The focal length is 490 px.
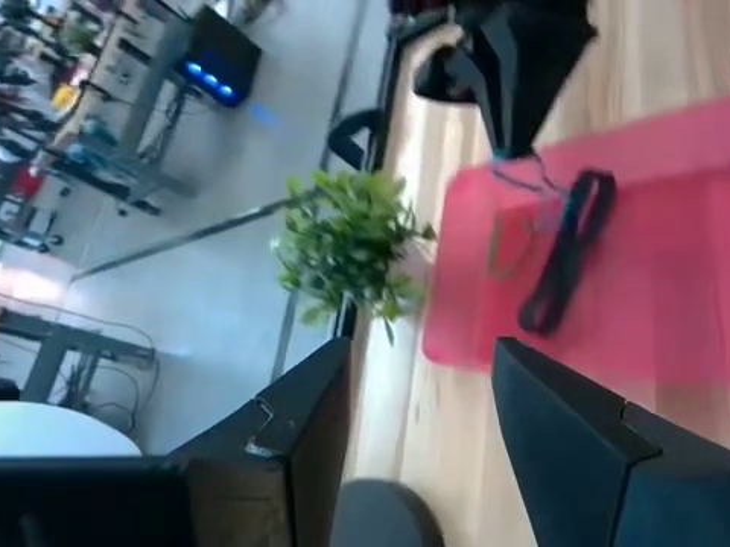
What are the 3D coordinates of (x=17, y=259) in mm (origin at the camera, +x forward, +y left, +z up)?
(4275, 2942, 122)

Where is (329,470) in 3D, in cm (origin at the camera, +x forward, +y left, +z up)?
(8.1, 0.6, -3.2)

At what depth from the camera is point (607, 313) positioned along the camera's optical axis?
0.38m

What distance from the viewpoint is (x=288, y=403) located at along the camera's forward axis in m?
0.07

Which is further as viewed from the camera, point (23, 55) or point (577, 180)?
point (23, 55)

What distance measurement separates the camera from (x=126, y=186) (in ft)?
12.47

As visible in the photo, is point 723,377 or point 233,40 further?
point 233,40

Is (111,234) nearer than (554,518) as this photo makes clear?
No

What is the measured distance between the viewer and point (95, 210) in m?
4.57

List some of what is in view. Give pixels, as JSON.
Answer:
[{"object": "thin bluish rubber band", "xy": [526, 177]}]

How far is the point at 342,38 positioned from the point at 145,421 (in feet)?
8.19

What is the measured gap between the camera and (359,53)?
8.998 feet

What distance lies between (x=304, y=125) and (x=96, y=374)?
1939 mm

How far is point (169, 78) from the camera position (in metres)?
3.53

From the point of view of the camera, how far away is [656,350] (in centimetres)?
34.4

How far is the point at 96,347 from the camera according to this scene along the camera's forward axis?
2967 millimetres

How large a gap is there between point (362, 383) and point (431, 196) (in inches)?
8.94

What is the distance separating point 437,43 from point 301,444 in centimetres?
71.0
